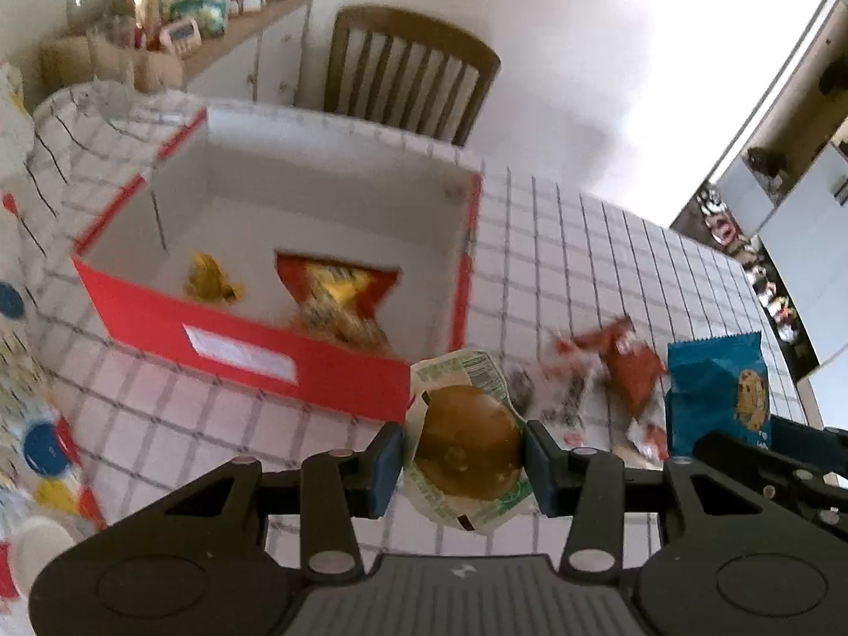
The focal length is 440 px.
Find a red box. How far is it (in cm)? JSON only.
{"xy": [245, 184], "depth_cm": 39.1}
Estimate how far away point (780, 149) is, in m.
2.310
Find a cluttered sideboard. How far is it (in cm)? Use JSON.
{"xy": [800, 203], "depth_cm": 188.5}
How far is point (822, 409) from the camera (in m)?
1.572
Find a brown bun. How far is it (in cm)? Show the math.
Position in the image: (468, 448)
Opposite edges: (460, 496), (483, 392)
Apparent size = sqrt((483 - 460)**2 + (496 - 392)**2) = 107 px
Physical size ~ 3.3 cm
Depth = focal length * physical size / apparent size = 440 * 3.3 / 107 = 13.6 cm
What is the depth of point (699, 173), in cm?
120.6
